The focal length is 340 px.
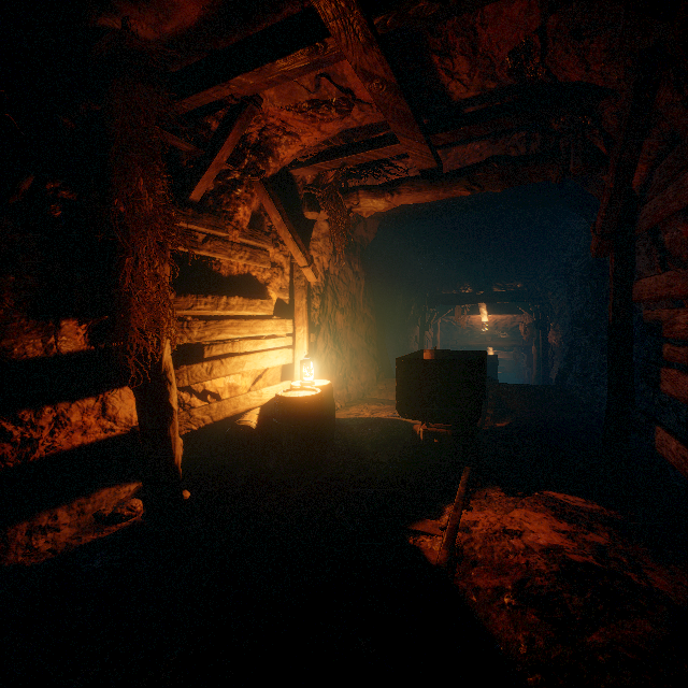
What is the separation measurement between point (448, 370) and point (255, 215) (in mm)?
3474

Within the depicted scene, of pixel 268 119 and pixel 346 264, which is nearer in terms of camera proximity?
pixel 268 119

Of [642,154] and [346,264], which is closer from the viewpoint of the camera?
[642,154]

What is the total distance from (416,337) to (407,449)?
840 centimetres

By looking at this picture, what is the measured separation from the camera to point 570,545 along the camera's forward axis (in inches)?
109

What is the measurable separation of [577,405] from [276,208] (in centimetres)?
679

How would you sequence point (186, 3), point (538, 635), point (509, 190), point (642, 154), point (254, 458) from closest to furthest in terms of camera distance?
point (538, 635)
point (186, 3)
point (642, 154)
point (254, 458)
point (509, 190)

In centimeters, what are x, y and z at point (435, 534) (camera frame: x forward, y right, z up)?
(307, 82, -170)

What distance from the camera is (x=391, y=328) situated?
1193cm

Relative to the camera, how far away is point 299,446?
4.26 metres

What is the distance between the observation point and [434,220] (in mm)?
9797

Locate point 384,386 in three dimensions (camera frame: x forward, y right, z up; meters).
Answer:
(8.70, 1.02, -1.07)

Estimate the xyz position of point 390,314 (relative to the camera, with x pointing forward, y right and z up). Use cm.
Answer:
(1152, 157, 99)

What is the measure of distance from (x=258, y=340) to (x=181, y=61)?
3.14 meters

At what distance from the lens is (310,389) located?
4.79 metres

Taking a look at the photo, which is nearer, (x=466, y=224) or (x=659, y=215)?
(x=659, y=215)

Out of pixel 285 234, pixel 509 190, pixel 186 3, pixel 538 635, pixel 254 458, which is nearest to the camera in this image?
pixel 538 635

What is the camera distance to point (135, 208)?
2863 mm

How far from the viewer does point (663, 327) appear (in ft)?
9.70

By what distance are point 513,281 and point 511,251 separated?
218cm

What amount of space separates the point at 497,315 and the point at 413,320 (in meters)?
4.17

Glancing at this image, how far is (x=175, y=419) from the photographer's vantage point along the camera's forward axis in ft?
11.1

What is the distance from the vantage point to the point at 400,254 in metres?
11.3
